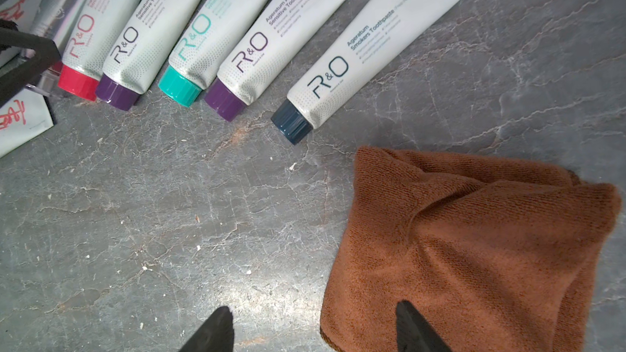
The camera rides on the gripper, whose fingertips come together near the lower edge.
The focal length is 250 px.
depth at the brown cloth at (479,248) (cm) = 16
